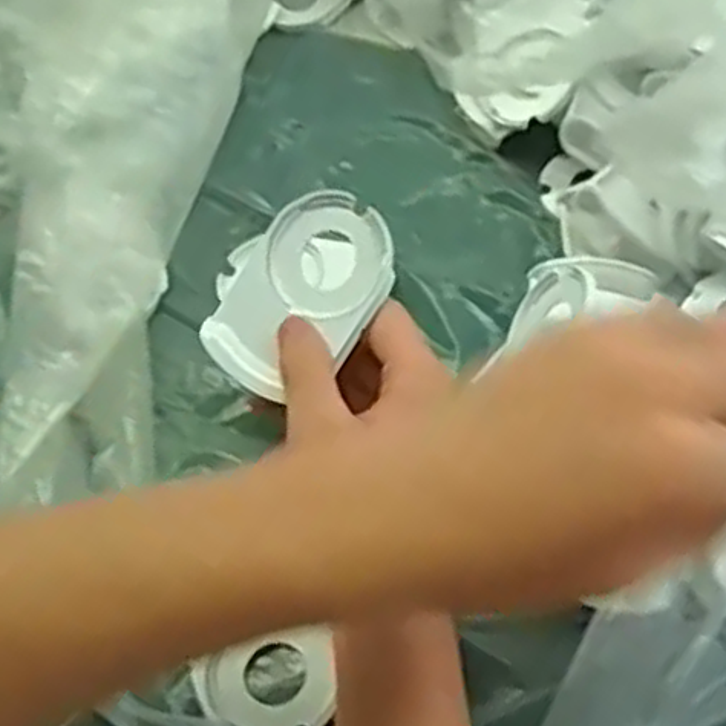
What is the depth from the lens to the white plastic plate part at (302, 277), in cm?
41.1
